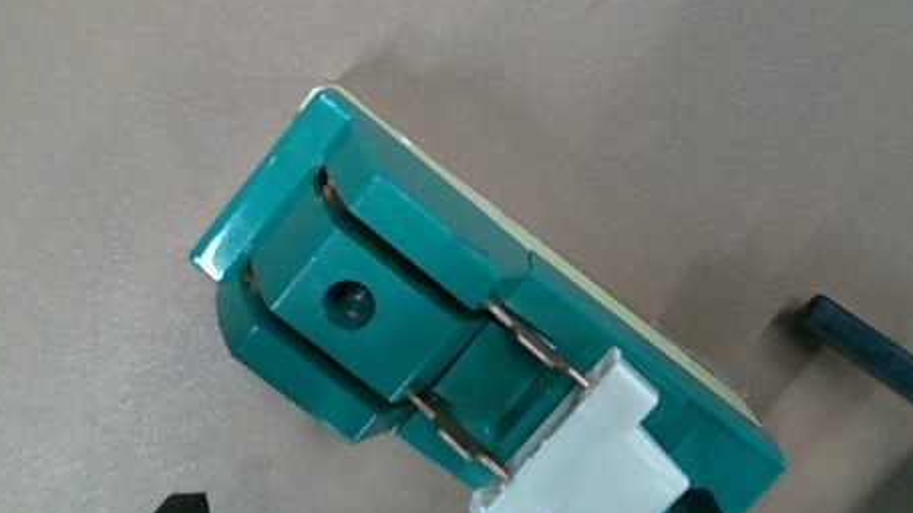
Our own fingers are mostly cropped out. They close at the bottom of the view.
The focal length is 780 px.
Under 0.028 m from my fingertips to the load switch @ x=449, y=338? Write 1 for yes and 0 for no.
0
